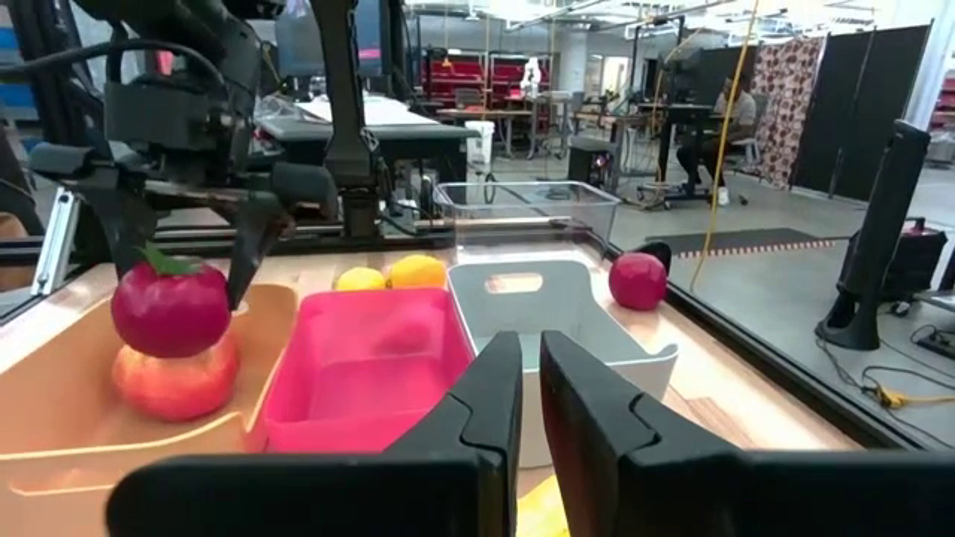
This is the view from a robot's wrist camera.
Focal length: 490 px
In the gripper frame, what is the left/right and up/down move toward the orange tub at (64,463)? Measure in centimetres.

20 cm to the left, 10 cm down.

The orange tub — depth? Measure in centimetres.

21 cm.

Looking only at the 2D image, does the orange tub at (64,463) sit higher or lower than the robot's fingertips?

Lower.

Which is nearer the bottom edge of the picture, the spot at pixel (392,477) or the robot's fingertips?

The spot at pixel (392,477).

